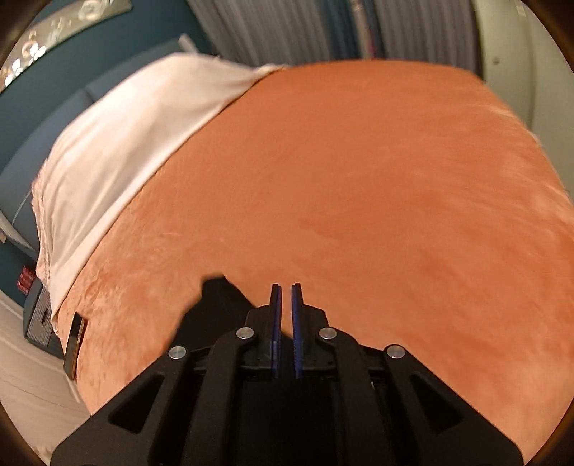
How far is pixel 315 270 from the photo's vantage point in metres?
0.247

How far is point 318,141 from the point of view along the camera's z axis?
401mm

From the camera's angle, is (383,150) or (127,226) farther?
(127,226)

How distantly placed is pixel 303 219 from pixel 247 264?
9.5cm

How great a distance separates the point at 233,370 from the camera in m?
0.061

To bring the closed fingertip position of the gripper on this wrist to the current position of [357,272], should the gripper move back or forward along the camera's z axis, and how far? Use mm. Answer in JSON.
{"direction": "forward", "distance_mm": 100}

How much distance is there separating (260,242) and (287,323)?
0.402 ft

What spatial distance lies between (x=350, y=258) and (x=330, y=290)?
43 millimetres

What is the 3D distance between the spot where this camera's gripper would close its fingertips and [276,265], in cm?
13.9

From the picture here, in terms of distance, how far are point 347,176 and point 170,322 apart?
332 mm

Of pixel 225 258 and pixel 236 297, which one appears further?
pixel 225 258

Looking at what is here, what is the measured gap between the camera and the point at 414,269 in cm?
20.7

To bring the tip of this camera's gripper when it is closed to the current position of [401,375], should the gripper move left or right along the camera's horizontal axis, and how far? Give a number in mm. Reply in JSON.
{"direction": "right", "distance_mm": 38}

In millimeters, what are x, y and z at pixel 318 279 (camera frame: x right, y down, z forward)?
(35, 50, 239)

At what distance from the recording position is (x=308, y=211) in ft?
0.990

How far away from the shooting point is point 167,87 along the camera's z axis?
618 millimetres

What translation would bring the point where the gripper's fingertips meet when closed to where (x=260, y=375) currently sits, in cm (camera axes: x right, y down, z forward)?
(-1.0, 1.5, -6.1)

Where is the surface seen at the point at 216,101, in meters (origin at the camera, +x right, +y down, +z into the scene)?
(-0.290, -0.542, 0.764)

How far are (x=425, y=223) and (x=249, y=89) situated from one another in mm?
999

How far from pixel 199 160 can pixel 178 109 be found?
34.5 centimetres

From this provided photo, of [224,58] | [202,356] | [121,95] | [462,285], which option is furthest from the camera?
[224,58]

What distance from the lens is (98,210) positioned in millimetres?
522

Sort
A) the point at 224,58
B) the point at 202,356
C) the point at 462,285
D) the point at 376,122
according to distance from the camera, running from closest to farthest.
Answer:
the point at 202,356, the point at 462,285, the point at 376,122, the point at 224,58

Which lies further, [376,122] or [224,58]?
[224,58]

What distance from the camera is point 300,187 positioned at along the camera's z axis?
0.335 meters

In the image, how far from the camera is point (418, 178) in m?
0.274

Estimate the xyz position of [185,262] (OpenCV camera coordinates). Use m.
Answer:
(-0.157, 0.045, 0.319)
